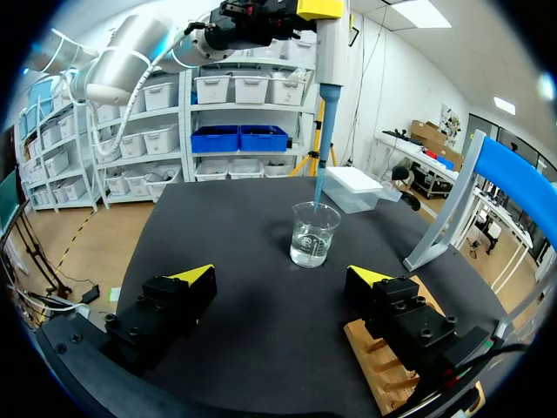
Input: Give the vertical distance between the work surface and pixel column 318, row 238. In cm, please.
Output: Its height is 6.3cm.
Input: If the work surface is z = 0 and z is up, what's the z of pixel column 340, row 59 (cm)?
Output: It's 27.0cm up.
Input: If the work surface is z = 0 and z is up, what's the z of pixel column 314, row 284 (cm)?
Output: Its height is 0.0cm.
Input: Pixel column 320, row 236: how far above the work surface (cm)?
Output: It's 6.7cm up.
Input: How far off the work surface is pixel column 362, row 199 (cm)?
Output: It's 3.4cm up.
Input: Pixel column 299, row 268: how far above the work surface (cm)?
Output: It's 0.0cm up.
